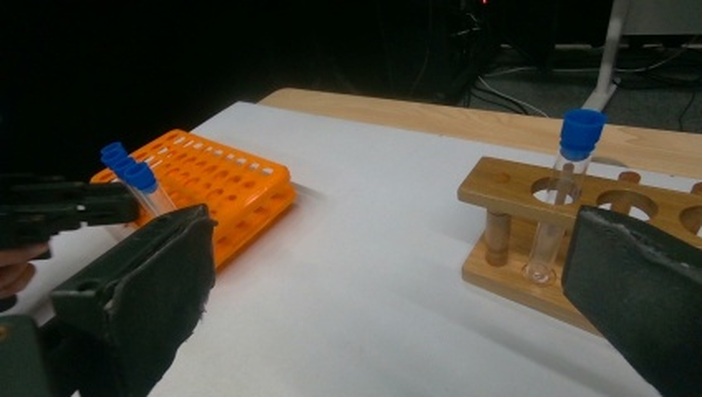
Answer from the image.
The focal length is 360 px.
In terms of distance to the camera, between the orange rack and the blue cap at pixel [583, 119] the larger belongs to the orange rack.
